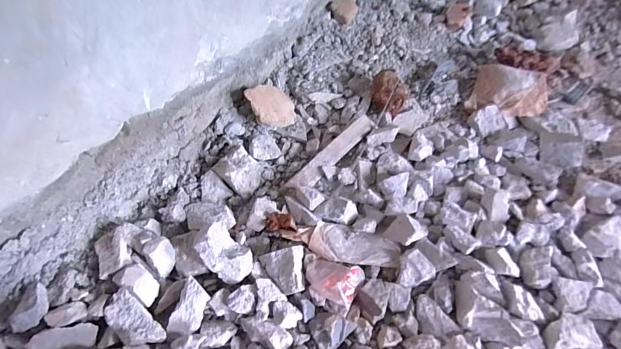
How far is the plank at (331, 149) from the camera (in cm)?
73.5
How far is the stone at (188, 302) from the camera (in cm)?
51.6
